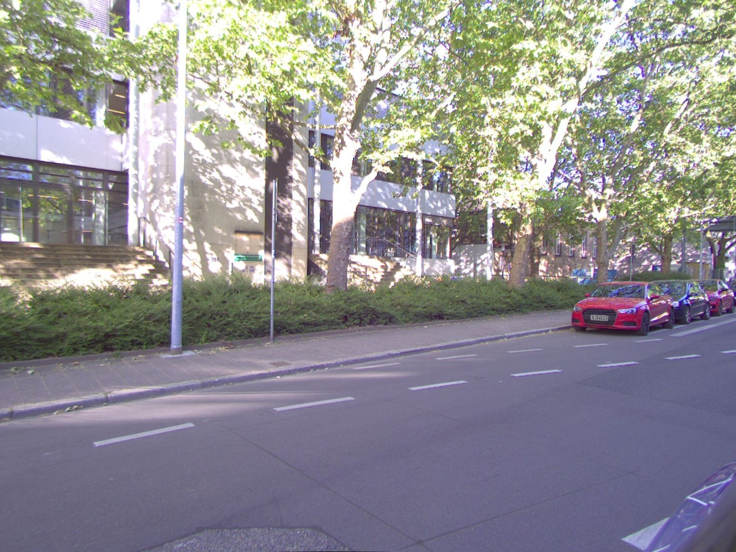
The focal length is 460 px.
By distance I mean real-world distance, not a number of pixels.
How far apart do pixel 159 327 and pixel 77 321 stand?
129 cm

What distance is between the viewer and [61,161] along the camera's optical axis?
1726cm

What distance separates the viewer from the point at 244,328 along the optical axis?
8964 mm

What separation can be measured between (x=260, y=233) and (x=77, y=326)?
11253 mm

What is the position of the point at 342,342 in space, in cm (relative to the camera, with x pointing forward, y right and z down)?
(939, -54, 132)

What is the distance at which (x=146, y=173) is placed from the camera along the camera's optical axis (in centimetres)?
1629

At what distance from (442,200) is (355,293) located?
24.1m

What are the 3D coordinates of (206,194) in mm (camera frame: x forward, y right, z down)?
(16524, -5982, -2922)

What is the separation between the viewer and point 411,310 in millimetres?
12700

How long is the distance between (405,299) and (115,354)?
308 inches

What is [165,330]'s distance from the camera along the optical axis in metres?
7.97

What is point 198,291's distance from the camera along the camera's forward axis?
383 inches

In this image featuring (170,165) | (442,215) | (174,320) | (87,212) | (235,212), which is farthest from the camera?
(442,215)

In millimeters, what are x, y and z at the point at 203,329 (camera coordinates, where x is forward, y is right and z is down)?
(8609, -3171, 996)

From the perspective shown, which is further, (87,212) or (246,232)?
(87,212)

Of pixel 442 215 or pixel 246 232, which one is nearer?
pixel 246 232

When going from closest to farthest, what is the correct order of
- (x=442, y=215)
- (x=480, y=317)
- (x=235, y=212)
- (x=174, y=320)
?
(x=174, y=320) < (x=480, y=317) < (x=235, y=212) < (x=442, y=215)

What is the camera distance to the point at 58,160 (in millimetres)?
17163

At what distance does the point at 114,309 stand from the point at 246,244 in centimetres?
999

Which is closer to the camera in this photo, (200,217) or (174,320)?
(174,320)

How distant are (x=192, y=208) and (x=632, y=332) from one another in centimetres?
1437

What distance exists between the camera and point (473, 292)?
15.1 m

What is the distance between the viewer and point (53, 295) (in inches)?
302
